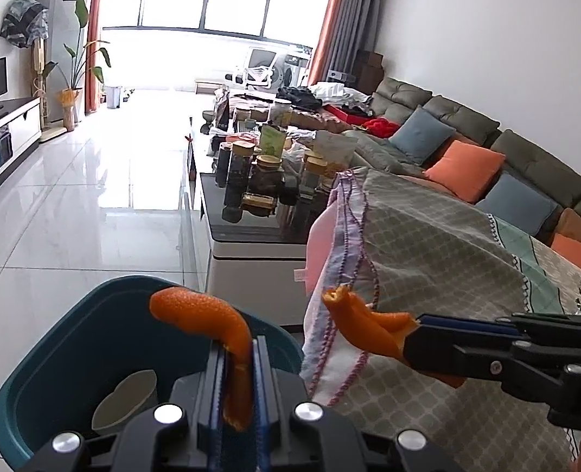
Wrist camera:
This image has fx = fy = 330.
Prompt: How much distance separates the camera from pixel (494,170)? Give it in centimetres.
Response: 158.5 cm

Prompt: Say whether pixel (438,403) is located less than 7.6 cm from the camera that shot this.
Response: no

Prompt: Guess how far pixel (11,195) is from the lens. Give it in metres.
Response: 1.377 m

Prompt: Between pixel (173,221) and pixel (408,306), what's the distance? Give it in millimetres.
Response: 1464 mm

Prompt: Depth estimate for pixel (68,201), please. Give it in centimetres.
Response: 146.5 cm

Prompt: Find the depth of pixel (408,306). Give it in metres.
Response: 0.223 m

